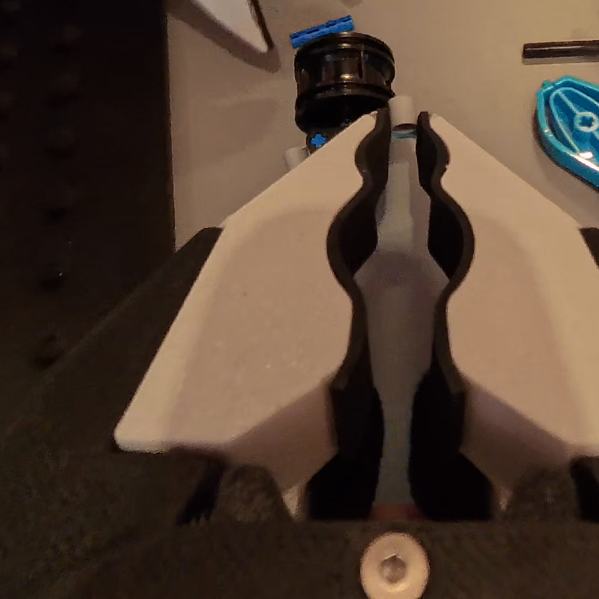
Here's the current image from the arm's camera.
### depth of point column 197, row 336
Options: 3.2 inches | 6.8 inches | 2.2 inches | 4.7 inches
3.2 inches

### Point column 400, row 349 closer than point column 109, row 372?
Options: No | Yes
No

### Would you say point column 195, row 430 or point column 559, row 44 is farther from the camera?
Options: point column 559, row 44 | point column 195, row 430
point column 559, row 44

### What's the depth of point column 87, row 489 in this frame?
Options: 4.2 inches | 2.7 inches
2.7 inches

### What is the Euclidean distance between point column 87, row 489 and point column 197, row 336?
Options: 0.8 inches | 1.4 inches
0.8 inches

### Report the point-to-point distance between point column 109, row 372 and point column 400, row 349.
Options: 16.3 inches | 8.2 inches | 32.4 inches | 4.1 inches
4.1 inches

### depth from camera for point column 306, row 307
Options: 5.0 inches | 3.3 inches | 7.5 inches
3.3 inches

